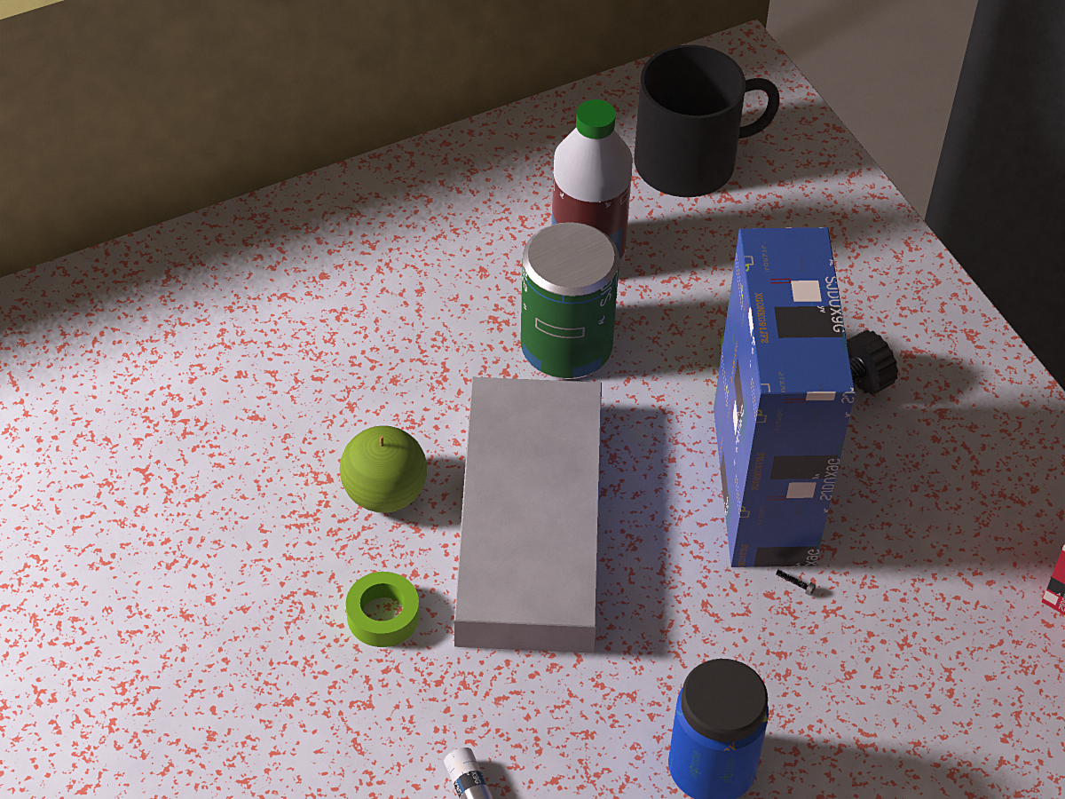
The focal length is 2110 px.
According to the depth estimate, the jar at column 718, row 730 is 137 centimetres from the camera.
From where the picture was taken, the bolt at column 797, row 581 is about 155 centimetres away.
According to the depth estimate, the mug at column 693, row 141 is 174 centimetres from the camera.
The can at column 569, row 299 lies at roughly 159 centimetres from the camera.
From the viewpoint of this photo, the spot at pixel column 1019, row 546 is 159 centimetres away.
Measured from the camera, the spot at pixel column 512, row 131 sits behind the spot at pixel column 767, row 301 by 39 centimetres.
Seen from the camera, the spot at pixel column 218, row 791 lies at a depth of 145 centimetres.
